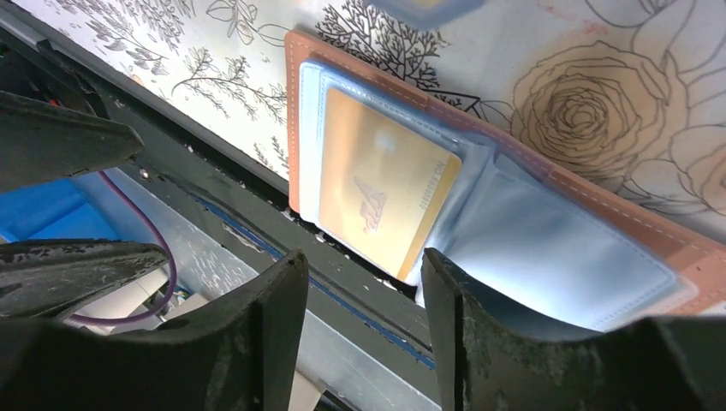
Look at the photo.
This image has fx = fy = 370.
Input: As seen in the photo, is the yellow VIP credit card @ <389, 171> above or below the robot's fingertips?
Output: above
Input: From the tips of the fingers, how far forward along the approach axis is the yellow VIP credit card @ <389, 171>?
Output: 1.8 cm
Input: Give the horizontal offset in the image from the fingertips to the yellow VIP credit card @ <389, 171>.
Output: right: 0.9 cm
